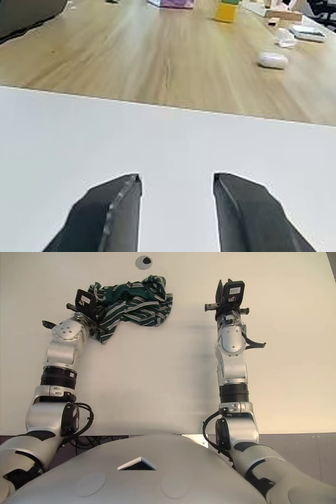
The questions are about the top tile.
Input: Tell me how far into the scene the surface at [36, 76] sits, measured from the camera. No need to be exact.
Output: Depth: 488 mm.
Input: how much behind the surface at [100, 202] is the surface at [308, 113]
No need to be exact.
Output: That's about 441 mm.
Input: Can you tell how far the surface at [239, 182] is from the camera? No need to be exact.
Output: Around 85 mm.
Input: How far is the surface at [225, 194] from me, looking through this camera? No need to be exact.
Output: About 82 mm.
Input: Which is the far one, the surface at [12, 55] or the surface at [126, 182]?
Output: Farther: the surface at [12, 55]
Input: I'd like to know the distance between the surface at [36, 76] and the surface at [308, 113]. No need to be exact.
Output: That's roughly 354 mm.
